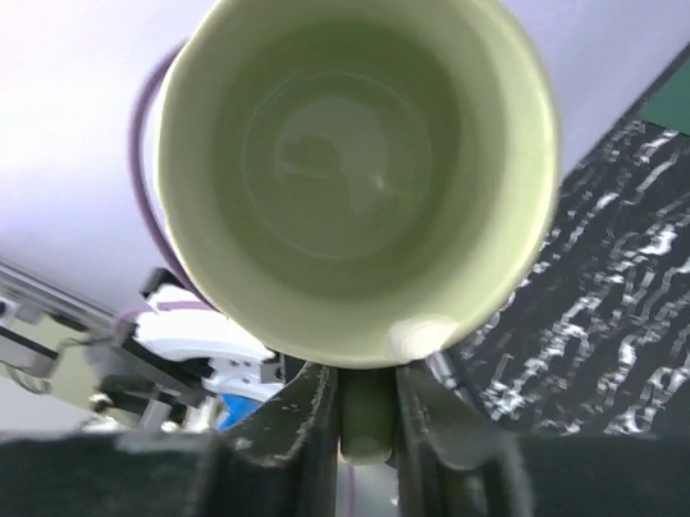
### hey which is further back, the spot at pixel [100, 10] or the spot at pixel [633, 353]
Use a full sentence.
Of the pair the spot at pixel [100, 10] and the spot at pixel [633, 353], the one farther out is the spot at pixel [100, 10].

### Tell me: the spot at pixel [558, 90] or the spot at pixel [3, 27], which is nearer the camera? Use a full sentence.
For the spot at pixel [558, 90] versus the spot at pixel [3, 27], closer to the camera is the spot at pixel [3, 27].

### What depth would a depth sensor at the camera report for the spot at pixel [492, 332]? Use a full sentence.
The camera's distance to the spot at pixel [492, 332] comes out to 0.70 meters.

### Can you tell how far the spot at pixel [76, 120] is from the camera? Use a full sentence.
The spot at pixel [76, 120] lies at roughly 0.70 meters from the camera.

### For this image, determine the depth of the spot at pixel [647, 45]. Use a full sentence.
The camera sees the spot at pixel [647, 45] at a depth of 0.72 meters.

### What's the distance between the spot at pixel [492, 332] and the spot at pixel [647, 45]? Use a full sentence.
Measured point to point, the spot at pixel [492, 332] and the spot at pixel [647, 45] are 0.48 meters apart.

